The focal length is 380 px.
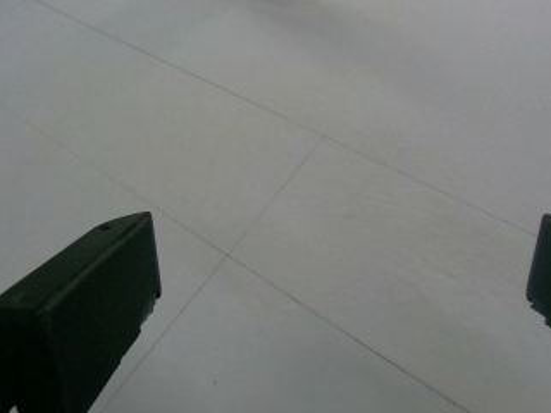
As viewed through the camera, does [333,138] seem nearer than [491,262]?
No

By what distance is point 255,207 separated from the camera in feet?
0.686

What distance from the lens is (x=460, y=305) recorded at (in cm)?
16.8

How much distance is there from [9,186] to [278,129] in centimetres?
16.5

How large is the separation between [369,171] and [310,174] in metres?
0.034

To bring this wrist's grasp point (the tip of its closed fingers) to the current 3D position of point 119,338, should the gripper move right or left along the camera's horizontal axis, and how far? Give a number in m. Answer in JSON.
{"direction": "left", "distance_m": 0.049}

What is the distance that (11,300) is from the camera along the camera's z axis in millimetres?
61

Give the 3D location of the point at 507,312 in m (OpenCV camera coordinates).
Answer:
(0.107, 0.049, 0.164)

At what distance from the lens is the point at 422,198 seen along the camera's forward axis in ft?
0.650

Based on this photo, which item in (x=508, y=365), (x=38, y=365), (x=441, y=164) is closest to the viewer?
(x=38, y=365)

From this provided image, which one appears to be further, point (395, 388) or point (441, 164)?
point (441, 164)

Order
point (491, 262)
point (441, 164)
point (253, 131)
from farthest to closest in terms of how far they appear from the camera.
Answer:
point (253, 131) > point (441, 164) > point (491, 262)

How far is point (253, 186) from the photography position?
21.6cm

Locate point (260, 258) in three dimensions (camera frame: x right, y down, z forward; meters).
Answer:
(-0.007, 0.027, 0.194)

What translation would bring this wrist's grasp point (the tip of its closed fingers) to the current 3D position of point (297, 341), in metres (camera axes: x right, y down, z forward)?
(-0.008, 0.056, 0.060)

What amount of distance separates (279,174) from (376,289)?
8.5 centimetres

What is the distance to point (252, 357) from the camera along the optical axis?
17.1 cm

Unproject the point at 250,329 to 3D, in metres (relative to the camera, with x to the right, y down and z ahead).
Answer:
(-0.011, 0.058, 0.177)

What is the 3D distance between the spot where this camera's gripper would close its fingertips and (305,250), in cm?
8.3

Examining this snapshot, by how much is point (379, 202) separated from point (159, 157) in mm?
135

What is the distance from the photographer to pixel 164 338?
0.592ft

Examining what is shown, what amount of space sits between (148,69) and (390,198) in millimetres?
196

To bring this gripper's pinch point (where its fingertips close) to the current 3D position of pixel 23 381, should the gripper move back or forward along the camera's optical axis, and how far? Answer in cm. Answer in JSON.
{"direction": "back", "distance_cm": 5.0}

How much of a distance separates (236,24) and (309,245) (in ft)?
0.638

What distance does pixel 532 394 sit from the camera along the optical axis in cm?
14.7

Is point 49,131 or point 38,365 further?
point 49,131

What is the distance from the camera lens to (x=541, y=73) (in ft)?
0.763
